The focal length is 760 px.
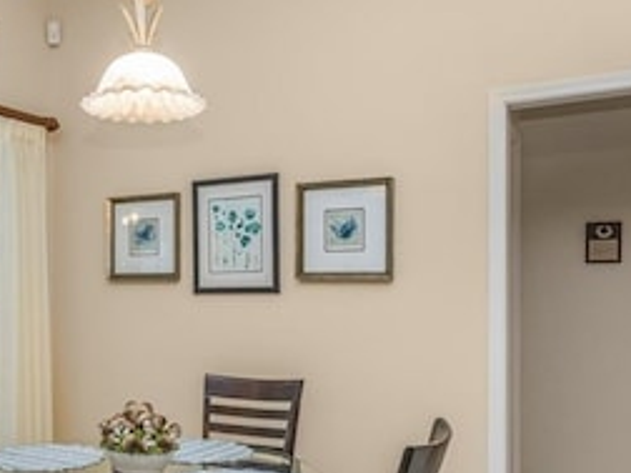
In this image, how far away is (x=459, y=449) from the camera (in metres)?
3.31

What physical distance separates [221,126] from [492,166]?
1277 millimetres

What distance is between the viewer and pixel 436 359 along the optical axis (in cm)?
337

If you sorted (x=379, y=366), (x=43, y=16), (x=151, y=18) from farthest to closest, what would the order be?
(x=43, y=16), (x=379, y=366), (x=151, y=18)

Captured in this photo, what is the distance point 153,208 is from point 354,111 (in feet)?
3.66

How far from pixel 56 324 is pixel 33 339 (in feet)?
1.18

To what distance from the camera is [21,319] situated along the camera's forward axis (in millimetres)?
3688

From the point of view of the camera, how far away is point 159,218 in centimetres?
388

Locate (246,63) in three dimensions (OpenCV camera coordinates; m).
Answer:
(-0.36, -0.83, 3.79)

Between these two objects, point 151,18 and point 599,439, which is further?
point 599,439

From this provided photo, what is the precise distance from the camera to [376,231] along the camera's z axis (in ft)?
11.4

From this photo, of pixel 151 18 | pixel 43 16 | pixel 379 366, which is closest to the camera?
pixel 151 18

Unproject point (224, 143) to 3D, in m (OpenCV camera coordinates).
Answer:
(-0.47, -0.45, 3.79)

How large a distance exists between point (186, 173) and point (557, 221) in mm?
2002

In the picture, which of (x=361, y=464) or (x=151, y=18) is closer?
(x=151, y=18)

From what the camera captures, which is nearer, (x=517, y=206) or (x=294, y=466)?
(x=294, y=466)

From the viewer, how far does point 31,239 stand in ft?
12.4

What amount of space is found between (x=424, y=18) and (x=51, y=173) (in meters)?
2.11

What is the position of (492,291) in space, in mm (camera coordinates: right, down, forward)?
(685, 236, 3298)

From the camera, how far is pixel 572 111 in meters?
4.29

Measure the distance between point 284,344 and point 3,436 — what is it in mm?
1479

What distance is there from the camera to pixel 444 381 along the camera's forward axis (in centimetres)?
335

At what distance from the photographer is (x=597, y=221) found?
4356 millimetres
